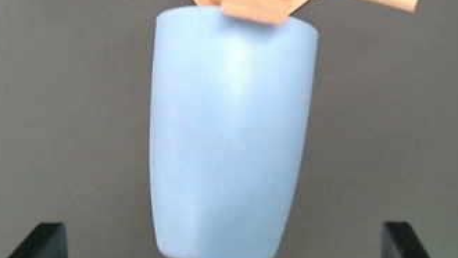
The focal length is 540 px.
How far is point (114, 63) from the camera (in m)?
0.553
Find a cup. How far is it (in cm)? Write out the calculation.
Position in the image: (232, 76)
Edges: (150, 129), (303, 146)
Size in the image = √((303 − 150)² + (146 − 129)²) = 154 px
Physical size ≈ 6.9 cm
Depth = focal length × physical size ÷ size in the image = 540 × 6.9 ÷ 154 = 24.2 cm
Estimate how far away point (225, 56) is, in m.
0.221
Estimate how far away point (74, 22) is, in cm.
54.3
